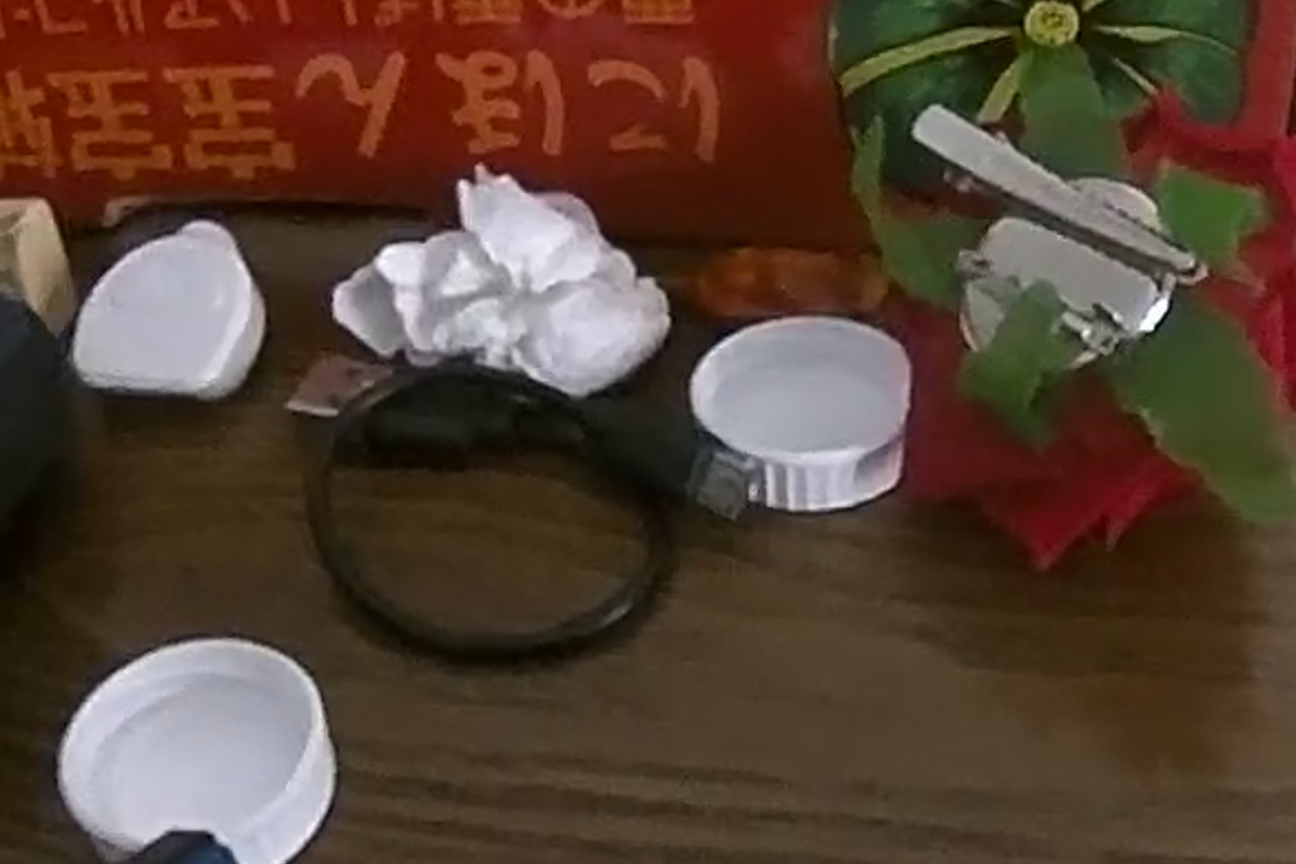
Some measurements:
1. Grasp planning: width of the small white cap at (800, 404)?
2.7 cm
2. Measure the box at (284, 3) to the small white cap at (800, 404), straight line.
9.9 cm
